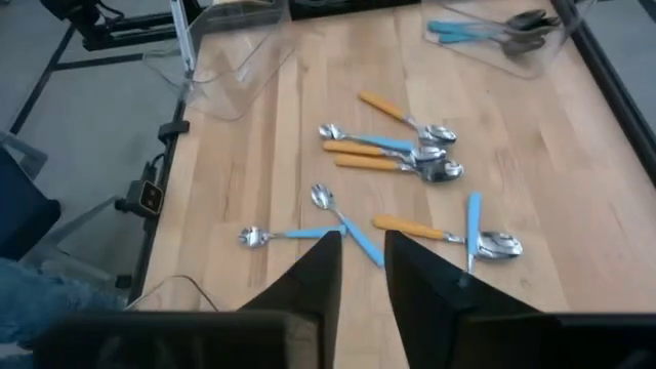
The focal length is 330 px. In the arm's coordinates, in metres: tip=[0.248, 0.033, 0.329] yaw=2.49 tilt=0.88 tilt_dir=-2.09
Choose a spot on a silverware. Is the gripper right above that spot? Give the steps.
Silverware: pixel (322, 195)
Spot straight below the gripper: (383, 338)
Error right in the image ≈ -0.076 m
Error up in the image ≈ 0.197 m
Image right, in the arm's axes = (cos(yaw), sin(yaw)) = (cos(2.49), sin(2.49)) = (-0.795, 0.606)
Image up, in the arm's axes = (-sin(yaw), cos(yaw)) = (-0.606, -0.795)
Move = error right × image right + error up × image up = -0.076 × (-0.795, 0.606) + 0.197 × (-0.606, -0.795) = (-0.059, -0.203) m
New position = tip + move = (0.248, 0.033) + (-0.059, -0.203) = (0.189, -0.170) m
Length of the move = √((-0.059)² + (-0.203)²) = 0.211 m
Lined up (within 0.02 m)? 0.211 ≥ 0.02, so no
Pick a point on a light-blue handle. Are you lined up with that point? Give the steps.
Light-blue handle: pixel (313, 232)
Spot straight below the gripper: (383, 338)
Error right in the image ≈ -0.089 m
Error up in the image ≈ 0.140 m
Image right, in the arm's axes = (cos(yaw), sin(yaw)) = (cos(2.49), sin(2.49)) = (-0.795, 0.606)
Image up, in the arm's axes = (-sin(yaw), cos(yaw)) = (-0.606, -0.795)
Move = error right × image right + error up × image up = -0.089 × (-0.795, 0.606) + 0.140 × (-0.606, -0.795) = (-0.014, -0.165) m
New position = tip + move = (0.248, 0.033) + (-0.014, -0.165) = (0.234, -0.132) m
Length of the move = √((-0.014)² + (-0.165)²) = 0.166 m
Lined up (within 0.02 m)? 0.166 ≥ 0.02, so no
